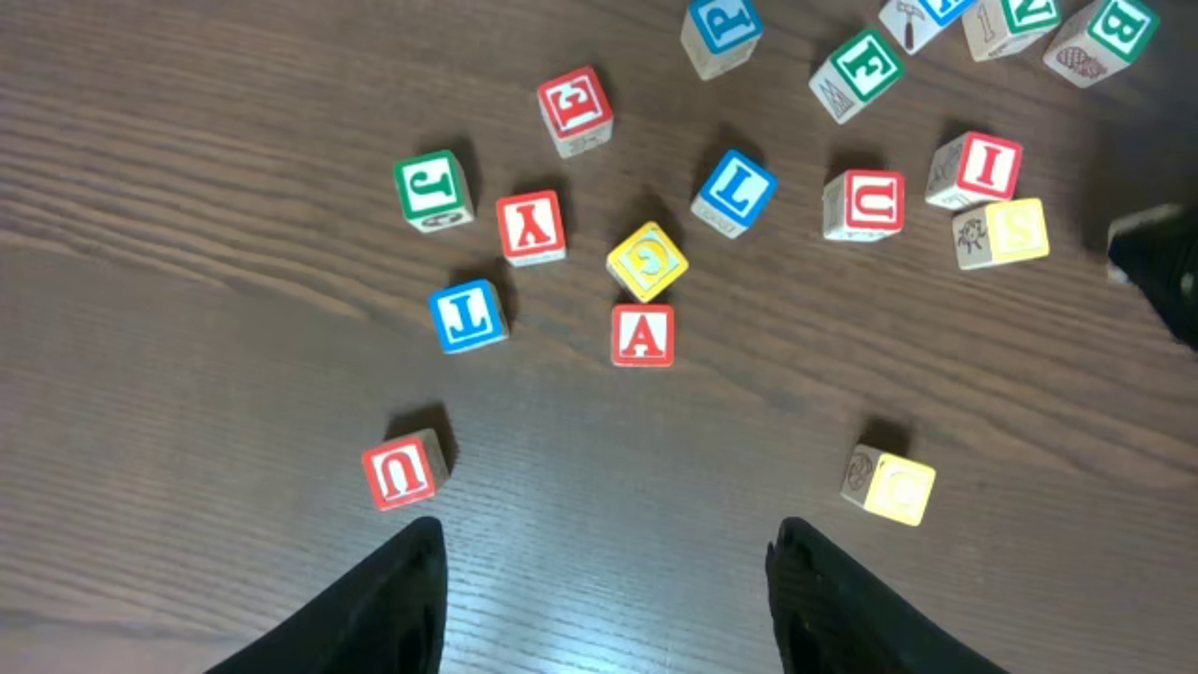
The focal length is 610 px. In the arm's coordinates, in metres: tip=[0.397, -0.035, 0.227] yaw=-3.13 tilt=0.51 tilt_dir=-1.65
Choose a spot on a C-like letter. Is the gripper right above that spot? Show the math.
C-like letter: at (861, 203)
Spot straight below the gripper: (579, 420)
Offset right in the picture: about 0.140 m
Offset up in the picture: about 0.111 m
Picture right, in the arm's axes = (cos(yaw), sin(yaw)) = (cos(-3.13), sin(-3.13)) = (-1.000, -0.012)
Picture up, in the arm's axes = (-sin(yaw), cos(yaw)) = (0.012, -1.000)
Move = offset right * picture right + offset up * picture up = 0.140 * (-1.000, -0.012) + 0.111 * (0.012, -1.000) = (-0.139, -0.113) m
Goal = tip + move = (0.397, -0.035) + (-0.139, -0.113) = (0.258, -0.148) m
Distance to move = sqrt((-0.139)^2 + (-0.113)^2) = 0.179 m
Lined up (within 0.02 m)? 0.179 >= 0.02, so no
